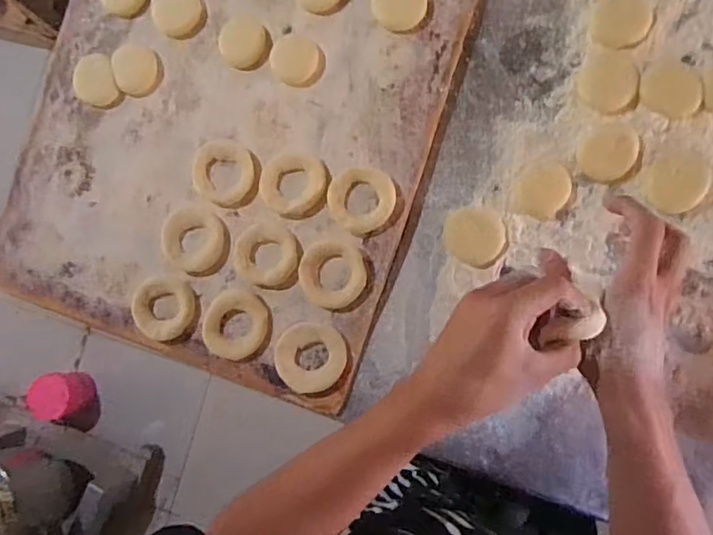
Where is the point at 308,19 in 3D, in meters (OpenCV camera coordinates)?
(-0.049, -0.253, 0.579)

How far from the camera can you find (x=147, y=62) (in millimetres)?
606

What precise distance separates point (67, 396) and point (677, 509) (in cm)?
153.0

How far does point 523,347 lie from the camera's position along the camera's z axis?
0.36 metres

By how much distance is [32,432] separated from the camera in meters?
1.47

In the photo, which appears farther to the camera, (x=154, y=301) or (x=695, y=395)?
(x=154, y=301)

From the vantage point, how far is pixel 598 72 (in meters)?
0.53

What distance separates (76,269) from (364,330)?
0.33 meters

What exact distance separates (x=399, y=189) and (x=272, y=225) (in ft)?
0.43

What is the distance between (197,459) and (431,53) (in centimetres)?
133.5

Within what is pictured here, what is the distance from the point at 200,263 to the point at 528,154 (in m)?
0.34

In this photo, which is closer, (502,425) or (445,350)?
(445,350)

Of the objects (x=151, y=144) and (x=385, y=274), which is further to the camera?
(x=151, y=144)

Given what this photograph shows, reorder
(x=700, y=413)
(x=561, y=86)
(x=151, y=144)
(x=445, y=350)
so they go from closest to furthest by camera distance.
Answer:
1. (x=445, y=350)
2. (x=700, y=413)
3. (x=561, y=86)
4. (x=151, y=144)

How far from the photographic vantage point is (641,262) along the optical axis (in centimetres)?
38.6

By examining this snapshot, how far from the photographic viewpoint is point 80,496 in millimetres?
1344

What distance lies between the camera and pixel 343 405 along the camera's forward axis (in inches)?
21.01

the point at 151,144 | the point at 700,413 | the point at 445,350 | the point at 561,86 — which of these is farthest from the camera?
the point at 151,144

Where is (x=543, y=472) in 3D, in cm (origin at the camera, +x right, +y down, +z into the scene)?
(17.2, 18.8, 49.7)

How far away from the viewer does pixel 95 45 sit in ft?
2.04

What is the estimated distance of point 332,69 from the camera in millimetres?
569

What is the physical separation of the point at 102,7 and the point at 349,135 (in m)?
0.32

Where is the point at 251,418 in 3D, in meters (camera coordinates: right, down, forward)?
(-0.297, 0.427, 1.548)
